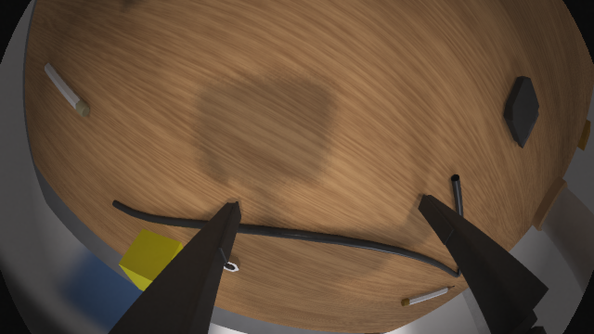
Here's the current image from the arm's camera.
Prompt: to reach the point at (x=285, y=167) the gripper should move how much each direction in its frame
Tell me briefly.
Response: Move the gripper 0.027 m left, 0.020 m up and 0.006 m forward.

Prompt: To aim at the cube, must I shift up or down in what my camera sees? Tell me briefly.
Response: In the picture, down.

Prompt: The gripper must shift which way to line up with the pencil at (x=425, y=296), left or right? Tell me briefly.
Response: Going by the photo, right.

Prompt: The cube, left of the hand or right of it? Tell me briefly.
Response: It's left for the cube.

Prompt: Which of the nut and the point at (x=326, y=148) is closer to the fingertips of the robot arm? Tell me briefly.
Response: My pick is the point at (x=326, y=148).

